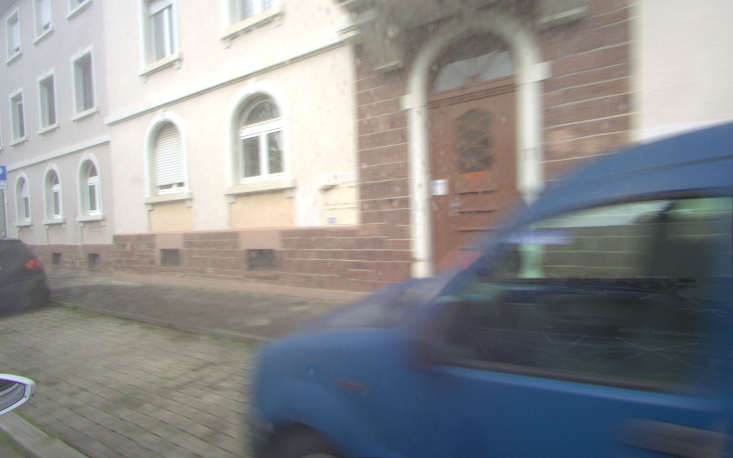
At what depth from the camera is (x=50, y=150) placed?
13.0 meters

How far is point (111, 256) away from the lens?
10.9 metres

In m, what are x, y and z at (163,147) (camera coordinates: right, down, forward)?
(-4.96, -2.07, 9.14)

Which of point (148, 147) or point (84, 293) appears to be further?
point (148, 147)

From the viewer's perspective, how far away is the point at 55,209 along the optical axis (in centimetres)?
1307

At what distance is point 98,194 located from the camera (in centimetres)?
1162

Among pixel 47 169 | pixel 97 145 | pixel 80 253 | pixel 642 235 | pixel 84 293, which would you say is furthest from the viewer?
pixel 47 169

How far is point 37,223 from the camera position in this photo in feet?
45.5

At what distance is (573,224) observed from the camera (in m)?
1.18

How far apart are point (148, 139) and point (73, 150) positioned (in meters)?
4.85

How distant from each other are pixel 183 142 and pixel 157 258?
281 cm

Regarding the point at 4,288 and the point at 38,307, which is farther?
the point at 38,307

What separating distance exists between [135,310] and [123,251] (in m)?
4.49

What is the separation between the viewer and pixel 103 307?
6.82 m

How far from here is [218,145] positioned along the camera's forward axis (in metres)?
7.82

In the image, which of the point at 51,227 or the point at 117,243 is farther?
the point at 51,227

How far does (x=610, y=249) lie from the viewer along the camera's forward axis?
3.73 ft

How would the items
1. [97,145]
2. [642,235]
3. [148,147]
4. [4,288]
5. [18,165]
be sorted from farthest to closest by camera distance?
1. [18,165]
2. [97,145]
3. [148,147]
4. [4,288]
5. [642,235]

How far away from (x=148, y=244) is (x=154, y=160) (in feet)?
6.59

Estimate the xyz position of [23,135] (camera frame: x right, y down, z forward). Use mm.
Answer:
(-13554, -3805, 14784)

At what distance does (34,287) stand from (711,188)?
32.1 feet

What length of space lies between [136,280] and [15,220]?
33.0ft

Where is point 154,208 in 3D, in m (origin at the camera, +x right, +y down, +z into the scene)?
(-5.22, -0.64, 9.22)
